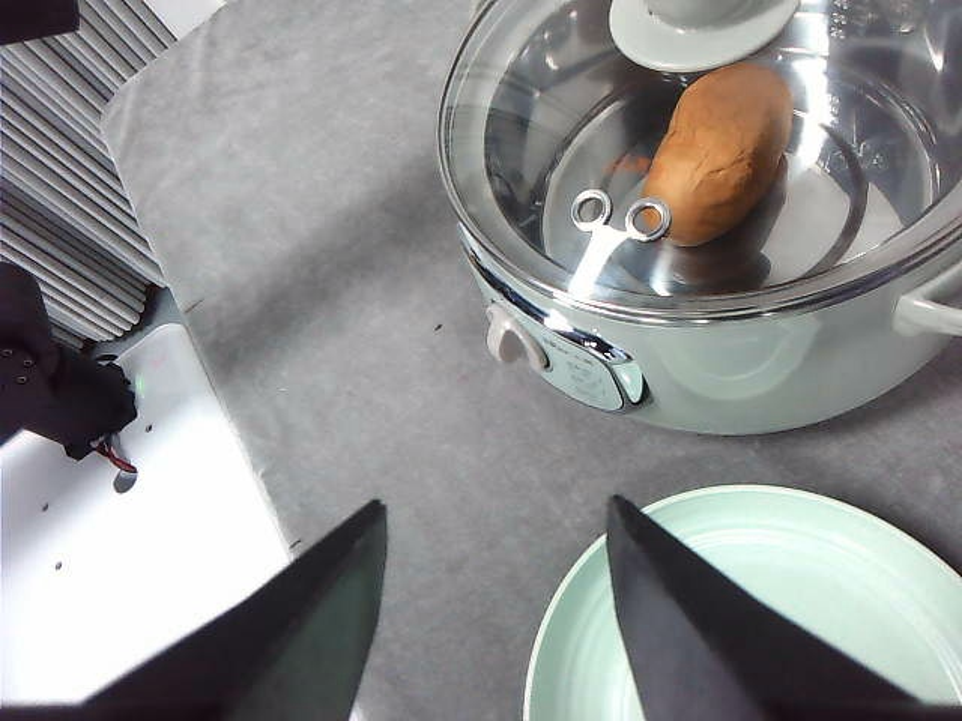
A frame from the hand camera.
Would a 20 millimetres slot accommodate the orange-brown oval potato near column 716, row 161 widthwise? (yes/no)
no

What's the range from the camera to the orange-brown oval potato near column 716, row 161? Tell me briefly.
It's roughly 305 millimetres from the lens.

